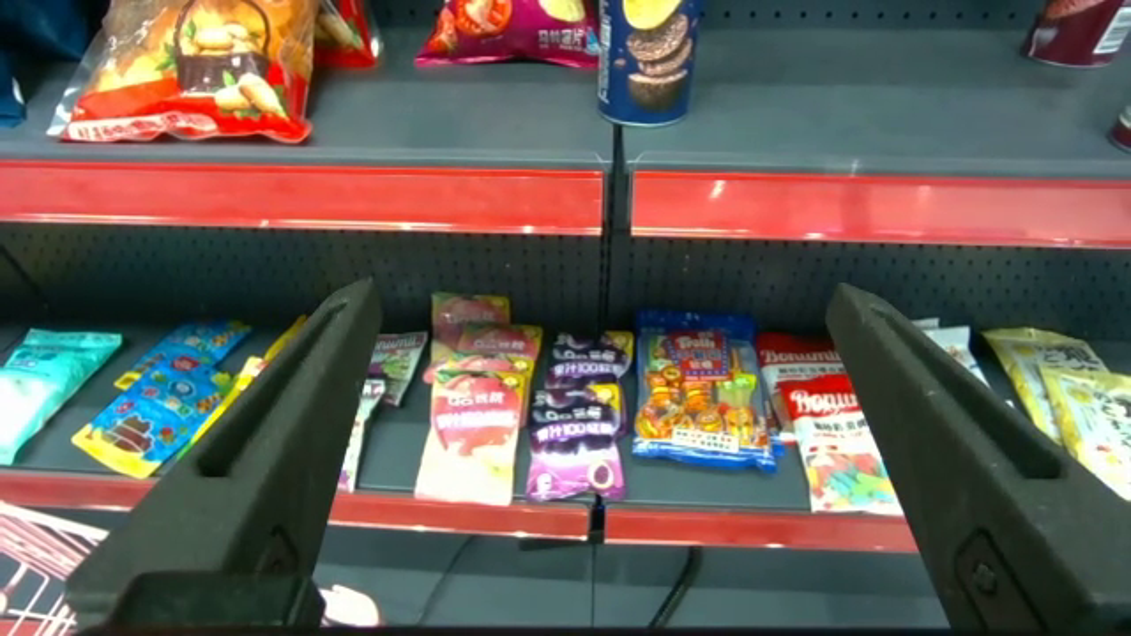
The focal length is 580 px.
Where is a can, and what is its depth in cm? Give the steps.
Position in the image: (649, 27)
Opposite edges: (600, 61), (692, 64)
Size in pixels = sqrt((692 - 600)**2 + (64 - 61)**2) = 92 px
Real size ~ 6.2 cm
Depth = focal length * real size / size in pixels = 580 * 6.2 / 92 = 39.1 cm
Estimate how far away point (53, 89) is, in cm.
49.2
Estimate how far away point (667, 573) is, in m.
0.981
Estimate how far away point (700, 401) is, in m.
0.701
